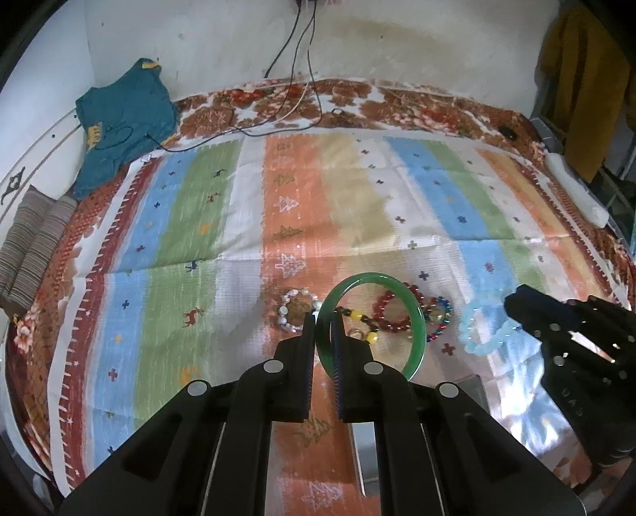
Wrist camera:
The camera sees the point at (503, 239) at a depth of 399 mm.
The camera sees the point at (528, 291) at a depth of 130 mm.
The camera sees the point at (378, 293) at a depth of 328 mm.
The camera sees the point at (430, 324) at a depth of 299 mm.
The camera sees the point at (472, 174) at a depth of 535 mm.
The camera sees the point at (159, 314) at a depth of 283 mm.
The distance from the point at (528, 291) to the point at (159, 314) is 413 mm.
